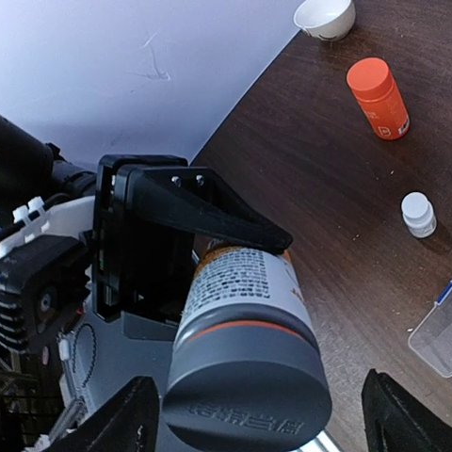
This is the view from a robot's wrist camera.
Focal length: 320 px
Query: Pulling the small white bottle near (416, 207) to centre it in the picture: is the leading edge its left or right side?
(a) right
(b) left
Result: b
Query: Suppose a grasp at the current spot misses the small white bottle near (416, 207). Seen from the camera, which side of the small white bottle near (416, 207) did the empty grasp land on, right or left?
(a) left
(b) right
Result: a
